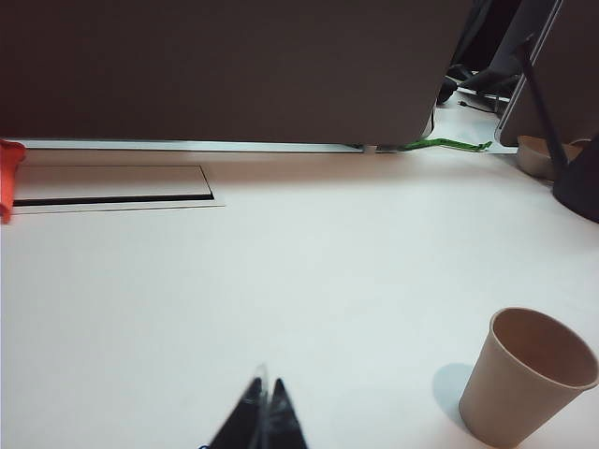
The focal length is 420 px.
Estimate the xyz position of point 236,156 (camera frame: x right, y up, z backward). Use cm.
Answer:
(-11.2, 10.8, -66.5)

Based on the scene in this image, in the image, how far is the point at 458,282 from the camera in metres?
0.506

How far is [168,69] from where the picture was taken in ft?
1.823

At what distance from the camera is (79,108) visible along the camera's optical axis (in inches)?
21.41

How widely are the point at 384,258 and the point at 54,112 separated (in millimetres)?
450

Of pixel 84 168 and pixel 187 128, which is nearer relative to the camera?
pixel 84 168

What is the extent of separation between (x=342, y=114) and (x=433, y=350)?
0.423m

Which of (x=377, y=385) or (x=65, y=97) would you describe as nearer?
(x=377, y=385)

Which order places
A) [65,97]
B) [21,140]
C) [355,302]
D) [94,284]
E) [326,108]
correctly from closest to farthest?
[94,284] → [355,302] → [65,97] → [21,140] → [326,108]

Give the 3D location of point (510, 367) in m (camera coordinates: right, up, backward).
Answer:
(0.139, -0.097, -0.293)

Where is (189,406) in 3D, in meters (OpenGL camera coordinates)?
(-0.087, -0.133, -0.313)

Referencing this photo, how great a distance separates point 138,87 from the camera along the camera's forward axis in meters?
0.555

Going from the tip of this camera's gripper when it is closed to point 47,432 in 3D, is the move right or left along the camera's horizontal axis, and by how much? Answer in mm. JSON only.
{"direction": "left", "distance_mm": 161}

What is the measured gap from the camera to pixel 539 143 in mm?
873

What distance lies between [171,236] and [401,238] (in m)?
0.289

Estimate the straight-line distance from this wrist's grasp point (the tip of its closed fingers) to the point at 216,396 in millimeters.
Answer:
254

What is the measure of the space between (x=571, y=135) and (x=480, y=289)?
604 millimetres

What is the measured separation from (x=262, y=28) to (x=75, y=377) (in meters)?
0.467

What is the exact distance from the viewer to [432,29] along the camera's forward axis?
2.190 feet

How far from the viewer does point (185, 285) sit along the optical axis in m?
0.414

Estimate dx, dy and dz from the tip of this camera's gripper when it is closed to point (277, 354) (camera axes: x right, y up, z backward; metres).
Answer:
(-0.017, -0.074, -0.272)

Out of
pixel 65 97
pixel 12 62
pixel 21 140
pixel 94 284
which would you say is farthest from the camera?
pixel 21 140

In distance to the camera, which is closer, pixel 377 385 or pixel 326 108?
pixel 377 385

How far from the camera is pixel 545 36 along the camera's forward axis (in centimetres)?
77.9

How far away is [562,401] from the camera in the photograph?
0.290m

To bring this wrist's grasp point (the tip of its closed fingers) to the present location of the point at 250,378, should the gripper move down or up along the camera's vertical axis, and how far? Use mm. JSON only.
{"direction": "down", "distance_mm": 85}

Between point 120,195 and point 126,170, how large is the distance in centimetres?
6.3
